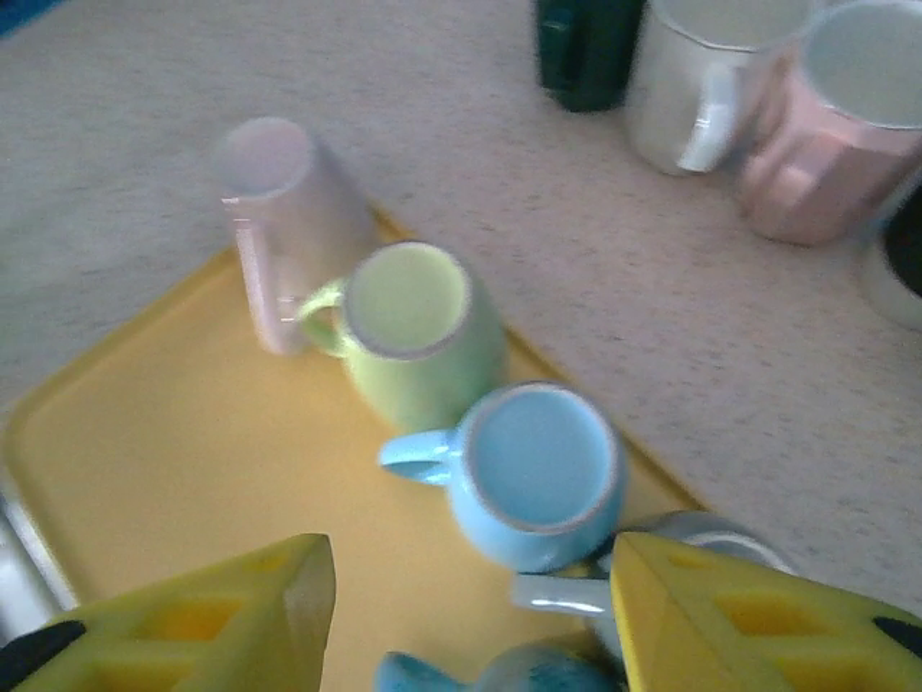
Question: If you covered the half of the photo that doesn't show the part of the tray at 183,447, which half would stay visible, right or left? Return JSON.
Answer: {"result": "left"}

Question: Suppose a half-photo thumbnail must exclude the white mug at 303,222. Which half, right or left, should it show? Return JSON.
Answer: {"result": "right"}

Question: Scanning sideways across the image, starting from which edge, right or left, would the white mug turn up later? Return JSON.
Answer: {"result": "right"}

